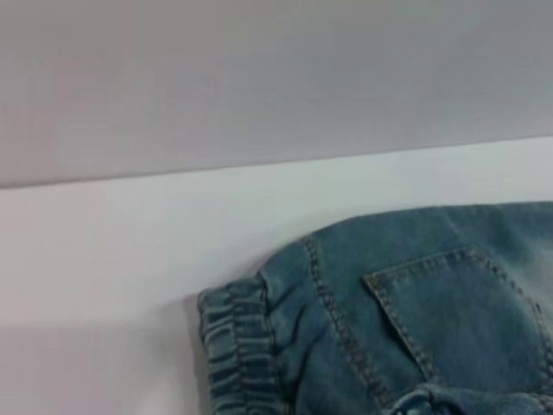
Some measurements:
<question>I need to know: is the point at <413, 63> nearer the camera than the point at <82, 21> is?</question>
<answer>Nope.</answer>
<question>I need to know: is the point at <256, 81> nearer the camera than the point at <395, 105> is?</question>
<answer>Yep.</answer>
<question>I need to know: is the point at <524, 245> nearer the camera than the point at <119, 248> is?</question>
<answer>Nope.</answer>
<question>Depth to the point at <383, 19>, please.</question>
<answer>353 millimeters, roughly.</answer>
